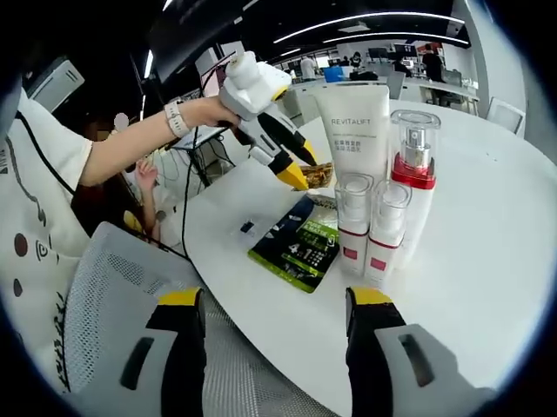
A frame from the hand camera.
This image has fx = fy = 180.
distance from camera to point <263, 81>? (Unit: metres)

0.172

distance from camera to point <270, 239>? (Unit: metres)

0.275

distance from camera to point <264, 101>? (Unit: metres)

0.188

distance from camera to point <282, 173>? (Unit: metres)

0.244

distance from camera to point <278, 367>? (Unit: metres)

0.134

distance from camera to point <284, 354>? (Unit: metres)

0.144

